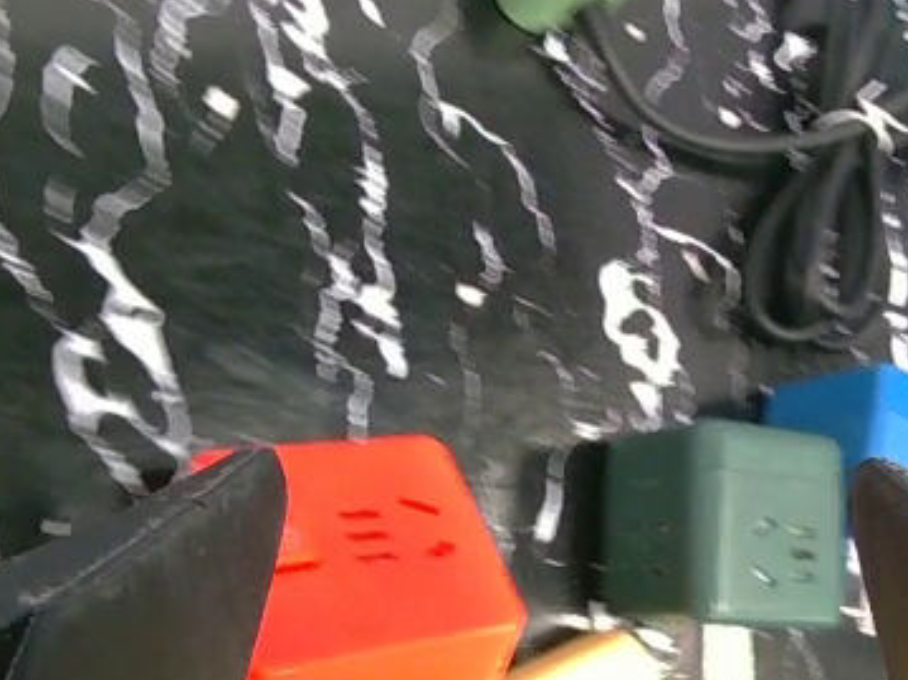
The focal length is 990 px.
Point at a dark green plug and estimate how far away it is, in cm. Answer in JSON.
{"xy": [724, 511], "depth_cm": 27.2}
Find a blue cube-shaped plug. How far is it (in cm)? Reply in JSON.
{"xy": [889, 415], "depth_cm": 31.0}
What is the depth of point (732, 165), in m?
0.375
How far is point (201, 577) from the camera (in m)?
0.118
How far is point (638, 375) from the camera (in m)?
0.335
